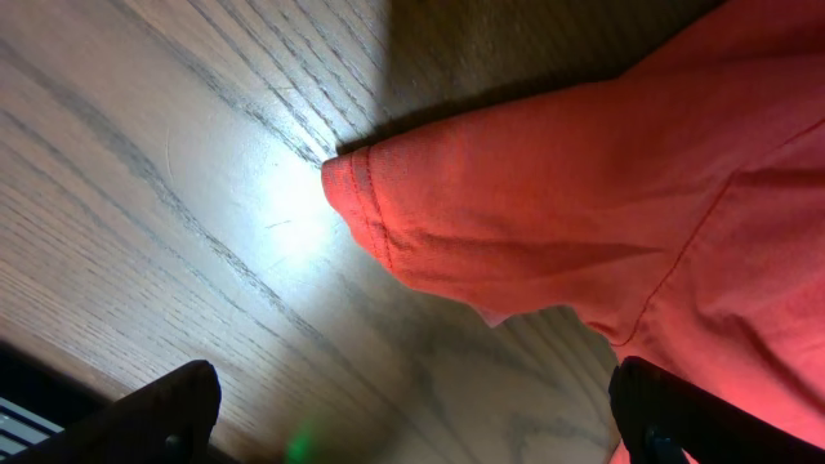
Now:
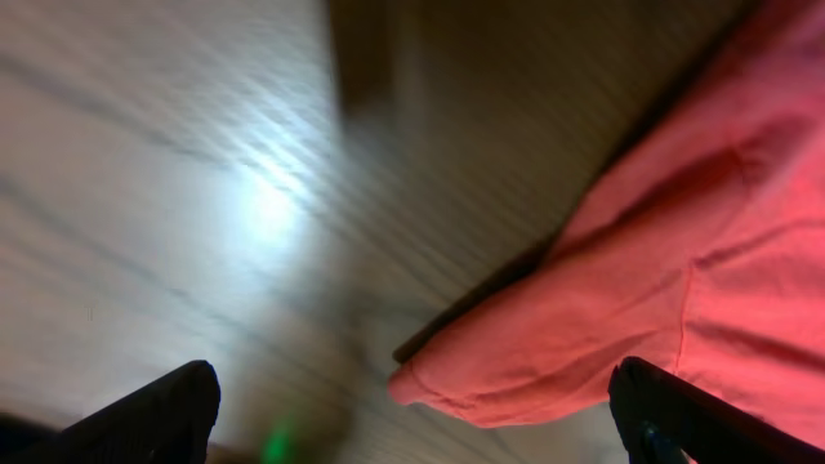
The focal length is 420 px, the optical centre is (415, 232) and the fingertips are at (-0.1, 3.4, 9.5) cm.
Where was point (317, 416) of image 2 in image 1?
[349, 421]
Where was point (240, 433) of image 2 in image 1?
[272, 426]
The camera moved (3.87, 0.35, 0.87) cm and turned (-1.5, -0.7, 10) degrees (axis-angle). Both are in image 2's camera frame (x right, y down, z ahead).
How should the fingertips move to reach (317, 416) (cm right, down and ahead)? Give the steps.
Same point in image 1: (349, 421)
Lens distortion: small
Without the rotation = (349, 421) rotated by (1.5, 0.7, -10) degrees = (387, 416)
Disparity in x = 387 − 317 = 70 px
Pixels from centre = 387 − 415 = -28 px
Depth = (focal length × move right − pixels from centre × move ahead) / disparity = (420 × 3.87 − (-28) × 0.87) / 70 = (1625.4 − (-24.36)) / 70 = 1649.76 / 70 = 23.6 cm
Right of the camera = (x − centre x) × depth / focal length = (317 − 415) × 23.6 / 420 = -5.5 cm
Down from the camera = (y − centre y) × depth / focal length = (416 − 232) × 23.6 / 420 = 10.3 cm
Offset = (right, down, depth) − fingertips = (-5.5, 10.3, 23.6) − (-0.1, 3.4, 9.5) = (-5.4, 6.9, 14.1) cm
Between the fingers? no
